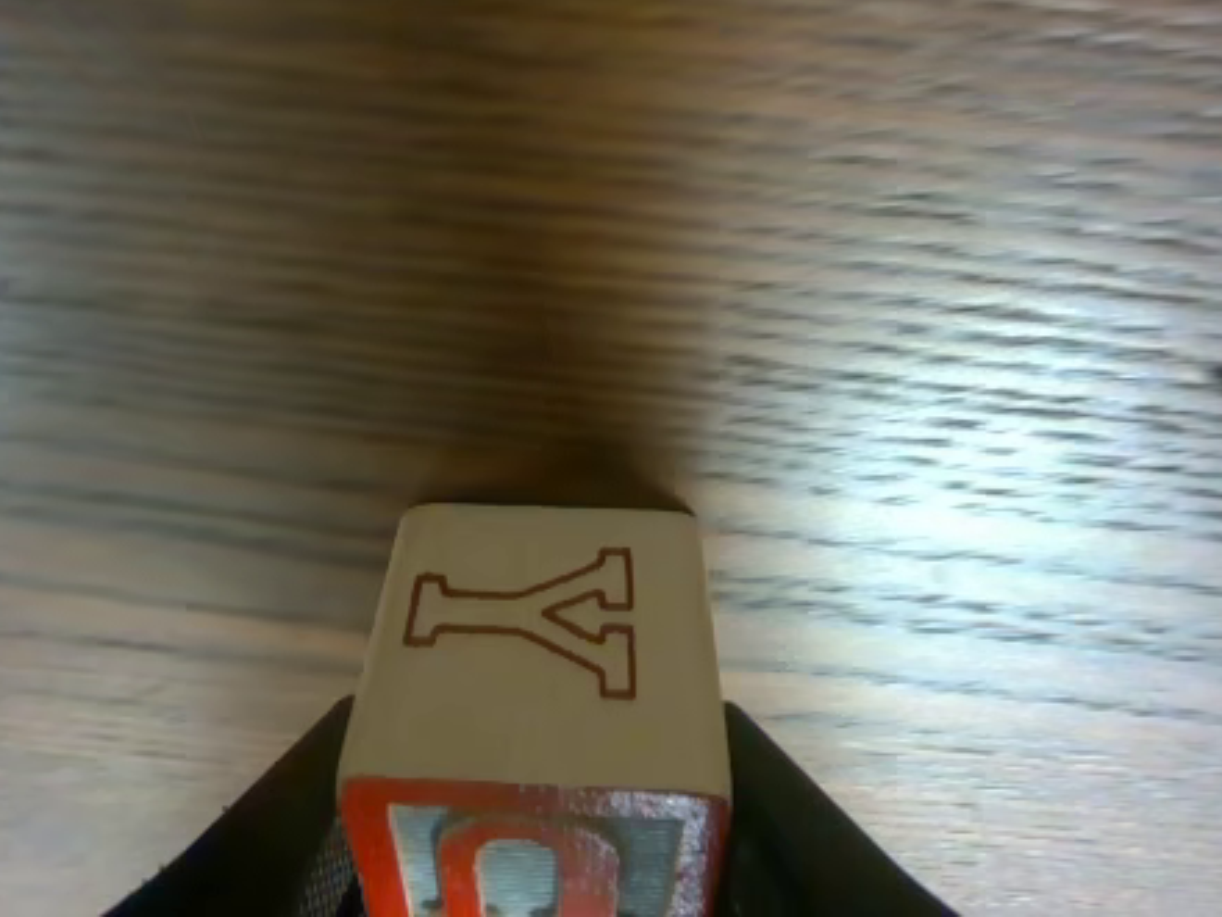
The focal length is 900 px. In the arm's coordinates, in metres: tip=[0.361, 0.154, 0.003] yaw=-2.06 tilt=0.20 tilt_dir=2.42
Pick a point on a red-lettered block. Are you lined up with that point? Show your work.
Red-lettered block: pixel (531, 773)
Spot straight below the gripper: (537, 654)
Offset right in the picture ≈ 0.001 m
Offset up in the picture ≈ 0.022 m, ignoring height (the point only appears below the landing spot because of the viewpoint)
Picture right, in the arm's axes = (cos(yaw), sin(yaw)) = (cos(-2.06), sin(-2.06)) = (-0.470, -0.883)
Picture up, in the arm's axes = (-sin(yaw), cos(yaw)) = (0.883, -0.470)
Move = offset right × picture right + offset up × picture up = 0.001 × (-0.470, -0.883) + 0.022 × (0.883, -0.470) = (0.019, -0.011) m
Goal = tip + move = (0.361, 0.154) + (0.019, -0.011) = (0.380, 0.143) m
Distance to move = √(0.019² + (-0.011)²) = 0.022 m
Lined up (within 0.02 m)? 0.022 ≥ 0.02, so no
